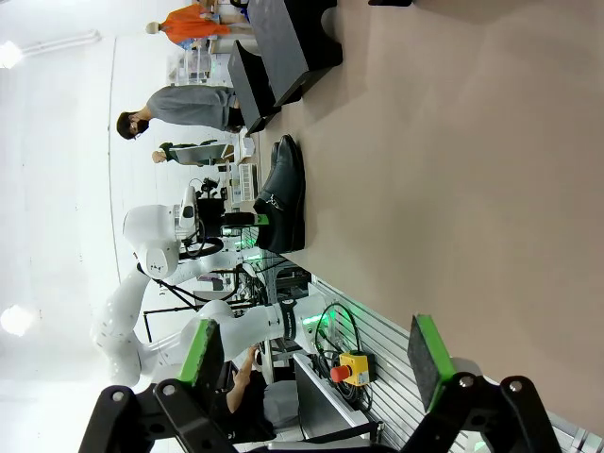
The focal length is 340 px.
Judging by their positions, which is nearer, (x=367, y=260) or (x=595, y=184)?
(x=595, y=184)

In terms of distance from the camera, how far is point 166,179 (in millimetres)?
4982

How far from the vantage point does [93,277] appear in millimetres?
4655

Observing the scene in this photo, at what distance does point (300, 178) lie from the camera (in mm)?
751

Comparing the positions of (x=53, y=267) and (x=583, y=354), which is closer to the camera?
(x=583, y=354)

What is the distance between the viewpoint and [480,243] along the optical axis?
0.919ft

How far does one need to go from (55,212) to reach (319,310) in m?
5.29

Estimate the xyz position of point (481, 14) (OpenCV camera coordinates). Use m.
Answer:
(0.157, -0.192, 0.228)

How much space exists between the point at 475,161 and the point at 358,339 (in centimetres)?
67.2

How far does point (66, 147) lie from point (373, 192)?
5.77 metres

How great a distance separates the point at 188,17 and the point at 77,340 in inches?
198.84

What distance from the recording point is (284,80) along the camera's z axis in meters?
0.59

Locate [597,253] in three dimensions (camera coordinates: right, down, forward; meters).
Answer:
(0.194, 0.013, 0.165)

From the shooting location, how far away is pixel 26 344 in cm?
424.1

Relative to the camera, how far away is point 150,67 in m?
4.85

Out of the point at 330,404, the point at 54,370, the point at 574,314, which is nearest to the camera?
the point at 574,314

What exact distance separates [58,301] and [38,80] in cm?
382.8

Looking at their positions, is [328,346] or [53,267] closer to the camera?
[328,346]

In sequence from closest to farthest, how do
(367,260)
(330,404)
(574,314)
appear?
(574,314) → (367,260) → (330,404)

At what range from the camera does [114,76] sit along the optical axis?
468.4 cm

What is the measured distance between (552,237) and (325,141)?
47.3 centimetres

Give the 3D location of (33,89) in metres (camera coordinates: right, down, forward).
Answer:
(-4.676, -2.502, 4.227)

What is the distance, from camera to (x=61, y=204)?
4.49 metres
